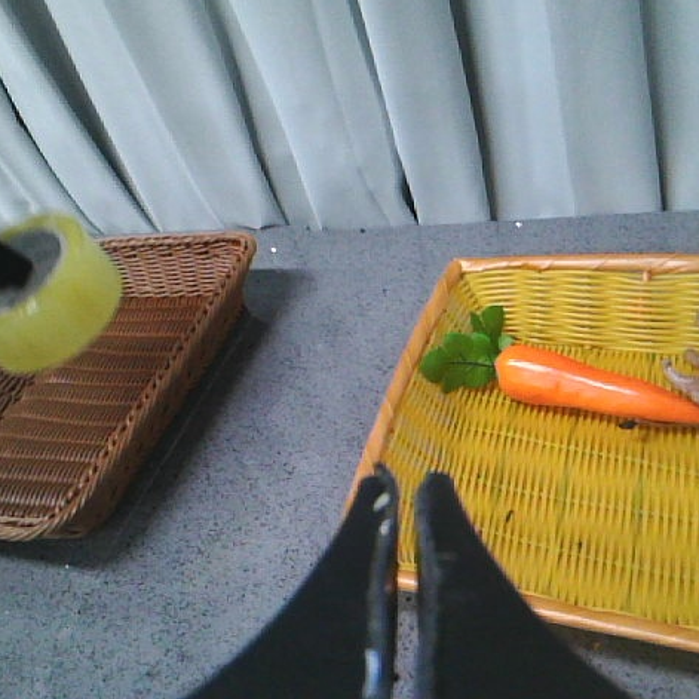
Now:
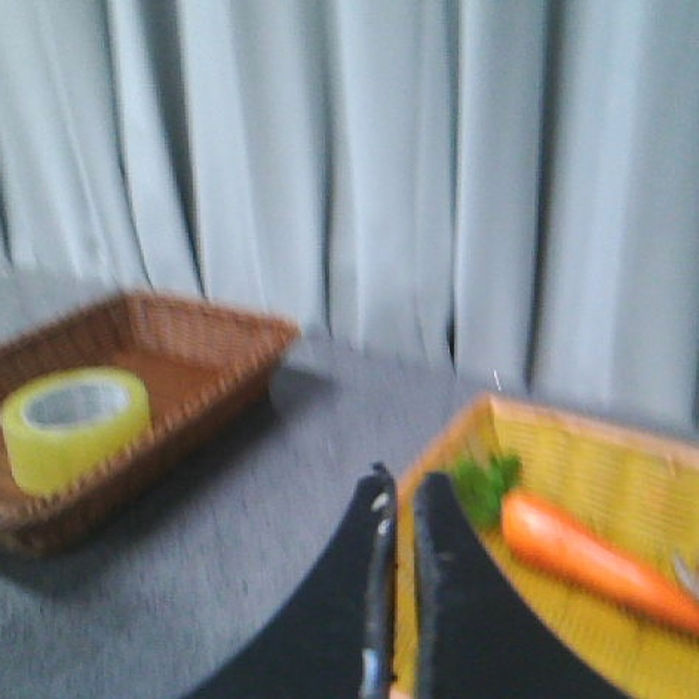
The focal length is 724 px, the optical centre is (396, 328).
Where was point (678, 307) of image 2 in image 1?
[622, 100]
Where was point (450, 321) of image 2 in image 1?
[401, 180]
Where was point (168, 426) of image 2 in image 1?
[160, 386]
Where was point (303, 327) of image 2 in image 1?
[257, 226]
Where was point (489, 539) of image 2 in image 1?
[486, 396]
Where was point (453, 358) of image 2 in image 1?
[414, 215]
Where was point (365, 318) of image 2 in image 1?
[316, 201]
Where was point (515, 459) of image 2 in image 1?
[497, 311]
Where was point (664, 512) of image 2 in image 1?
[647, 320]
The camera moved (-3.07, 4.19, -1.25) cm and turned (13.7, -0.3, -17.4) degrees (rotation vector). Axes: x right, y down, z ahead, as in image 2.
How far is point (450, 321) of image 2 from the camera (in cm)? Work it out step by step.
Same point in image 1: (401, 180)
Lens distortion: small
Without the rotation = (401, 180) rotated by (-13.7, 0.3, 17.4) degrees = (422, 361)
Parallax in y = 361 - 321 = 40 px
Pixels from centre = 361 - 328 = 33 px
Depth = (focal length * move down - pixels from centre * move ahead) / parallax = (724 * 4.19 - 33 * (-1.25)) / 40 = (3033.56 - (-41.25)) / 40 = 3074.81 / 40 = 76.9 cm
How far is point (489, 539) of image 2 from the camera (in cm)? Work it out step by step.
Same point in image 1: (486, 396)
Lens distortion: small
Without the rotation = (486, 396) rotated by (-13.7, 0.3, 17.4) degrees = (442, 602)
Parallax in y = 602 - 539 = 63 px
Pixels from centre = 602 - 328 = 274 px
Depth = (focal length * move down - pixels from centre * move ahead) / parallax = (724 * 4.19 - 274 * (-1.25)) / 63 = (3033.56 - (-342.5)) / 63 = 3376.06 / 63 = 53.6 cm
